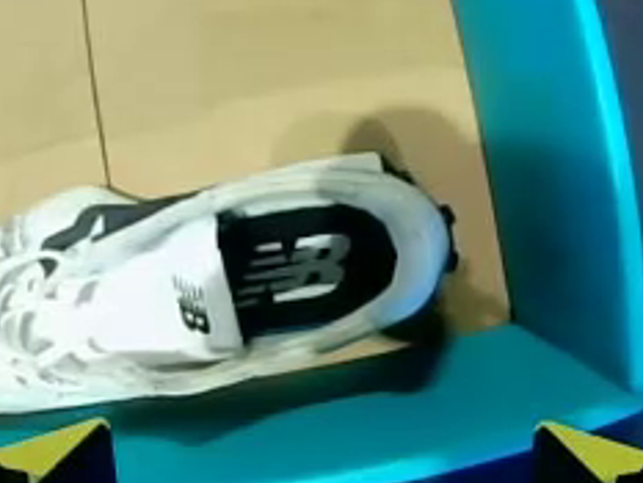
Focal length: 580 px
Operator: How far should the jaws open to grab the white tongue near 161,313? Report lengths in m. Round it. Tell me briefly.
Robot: The true width of the white tongue near 161,313 is 0.05 m.
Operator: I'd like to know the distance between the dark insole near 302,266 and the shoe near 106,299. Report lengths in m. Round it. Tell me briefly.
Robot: The dark insole near 302,266 and the shoe near 106,299 are 0.09 m apart.
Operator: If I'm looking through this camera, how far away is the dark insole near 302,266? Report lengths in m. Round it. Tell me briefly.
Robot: The dark insole near 302,266 is at a depth of 0.27 m.
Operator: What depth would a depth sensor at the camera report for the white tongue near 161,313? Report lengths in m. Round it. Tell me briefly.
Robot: The camera sees the white tongue near 161,313 at a depth of 0.22 m.
